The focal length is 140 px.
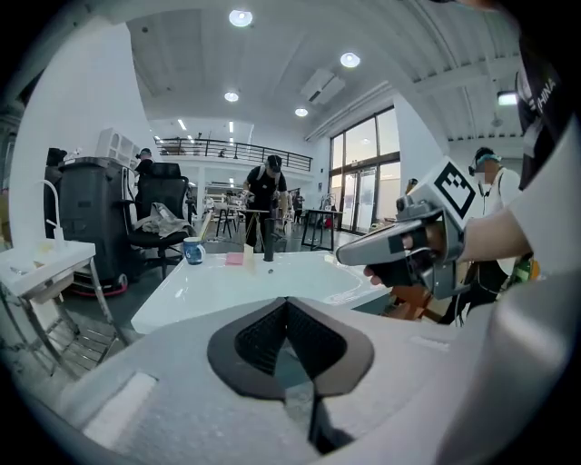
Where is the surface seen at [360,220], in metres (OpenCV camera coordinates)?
(2.468, -0.377, 4.437)

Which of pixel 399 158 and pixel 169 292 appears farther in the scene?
pixel 399 158

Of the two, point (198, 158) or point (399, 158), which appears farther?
point (198, 158)

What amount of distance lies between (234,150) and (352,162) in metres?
4.865

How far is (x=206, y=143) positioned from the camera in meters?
4.586

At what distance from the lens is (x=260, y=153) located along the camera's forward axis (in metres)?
5.448

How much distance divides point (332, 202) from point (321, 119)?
371.8 cm

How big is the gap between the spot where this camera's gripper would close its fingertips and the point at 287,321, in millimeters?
25

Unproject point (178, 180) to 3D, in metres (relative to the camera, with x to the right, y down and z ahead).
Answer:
(-1.194, -0.546, 1.184)

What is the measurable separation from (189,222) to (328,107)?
251.49 inches

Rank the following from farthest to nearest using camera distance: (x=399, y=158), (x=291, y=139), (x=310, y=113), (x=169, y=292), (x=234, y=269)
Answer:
(x=291, y=139) > (x=310, y=113) > (x=399, y=158) > (x=234, y=269) > (x=169, y=292)

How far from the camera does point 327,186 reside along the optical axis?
5883 mm

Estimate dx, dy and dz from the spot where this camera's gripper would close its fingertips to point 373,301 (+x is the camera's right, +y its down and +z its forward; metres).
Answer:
(0.246, 0.159, 0.242)

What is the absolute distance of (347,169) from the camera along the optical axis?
4.846 meters

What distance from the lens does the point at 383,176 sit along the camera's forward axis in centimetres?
357.7

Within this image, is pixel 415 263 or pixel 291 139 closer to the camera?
pixel 415 263

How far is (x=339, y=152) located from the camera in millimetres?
5202

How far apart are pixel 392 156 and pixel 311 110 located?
12.673 feet

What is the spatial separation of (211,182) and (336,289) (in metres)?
6.646

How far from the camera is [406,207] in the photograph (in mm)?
156

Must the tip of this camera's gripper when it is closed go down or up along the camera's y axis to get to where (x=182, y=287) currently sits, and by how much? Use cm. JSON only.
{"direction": "down", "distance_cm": 9.9}

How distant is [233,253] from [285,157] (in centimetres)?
628.6

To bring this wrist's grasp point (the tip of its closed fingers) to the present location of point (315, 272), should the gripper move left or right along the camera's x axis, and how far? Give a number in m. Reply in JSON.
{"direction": "right", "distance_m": 0.089}

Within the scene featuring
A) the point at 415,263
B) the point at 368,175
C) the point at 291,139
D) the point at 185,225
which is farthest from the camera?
the point at 291,139

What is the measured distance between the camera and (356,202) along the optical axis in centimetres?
457.8

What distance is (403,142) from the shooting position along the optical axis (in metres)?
2.544

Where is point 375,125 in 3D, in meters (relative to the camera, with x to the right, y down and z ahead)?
(2.859, -3.524, 3.465)
